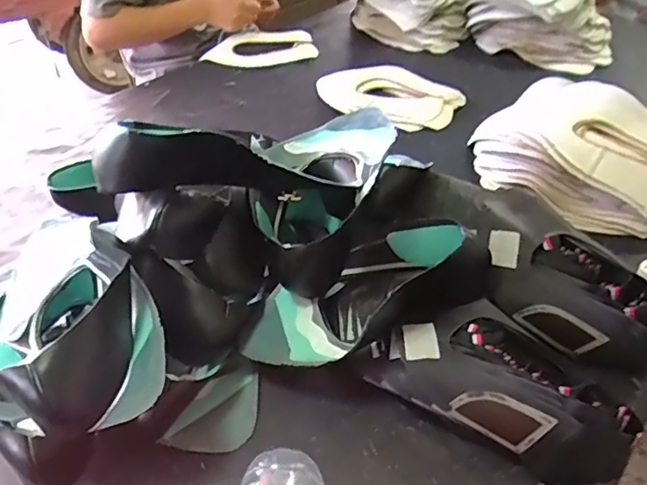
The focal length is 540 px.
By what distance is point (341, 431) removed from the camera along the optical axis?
512 millimetres

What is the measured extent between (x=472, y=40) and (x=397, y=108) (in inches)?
16.58

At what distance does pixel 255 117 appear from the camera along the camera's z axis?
1018mm

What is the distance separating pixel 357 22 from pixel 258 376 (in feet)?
3.52

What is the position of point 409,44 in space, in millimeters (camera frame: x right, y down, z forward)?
(200, -461, 1257)

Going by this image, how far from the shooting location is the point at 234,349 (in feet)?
1.79

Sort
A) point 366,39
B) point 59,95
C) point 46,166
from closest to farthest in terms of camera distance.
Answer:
1. point 46,166
2. point 366,39
3. point 59,95

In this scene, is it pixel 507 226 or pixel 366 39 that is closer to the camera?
pixel 507 226

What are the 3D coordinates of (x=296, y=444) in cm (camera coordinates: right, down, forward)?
(-2.5, 18.8, 50.3)

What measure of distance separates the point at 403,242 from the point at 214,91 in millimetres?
686

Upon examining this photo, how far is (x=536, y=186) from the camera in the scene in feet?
2.51

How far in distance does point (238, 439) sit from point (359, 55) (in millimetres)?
966

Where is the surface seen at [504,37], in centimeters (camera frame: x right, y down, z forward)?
(40.3, -45.7, 120.6)

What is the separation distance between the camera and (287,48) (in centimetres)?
124.0

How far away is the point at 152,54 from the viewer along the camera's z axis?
4.499ft

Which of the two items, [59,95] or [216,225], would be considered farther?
[59,95]

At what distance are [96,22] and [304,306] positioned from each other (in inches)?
39.05

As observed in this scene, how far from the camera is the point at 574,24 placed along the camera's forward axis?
3.761 feet

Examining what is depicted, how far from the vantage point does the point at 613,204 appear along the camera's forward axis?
725 mm

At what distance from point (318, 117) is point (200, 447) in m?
0.67

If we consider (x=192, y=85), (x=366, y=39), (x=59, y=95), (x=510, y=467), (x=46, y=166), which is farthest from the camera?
(x=59, y=95)

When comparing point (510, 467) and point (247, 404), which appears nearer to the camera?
point (510, 467)

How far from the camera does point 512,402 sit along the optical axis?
45.5 centimetres
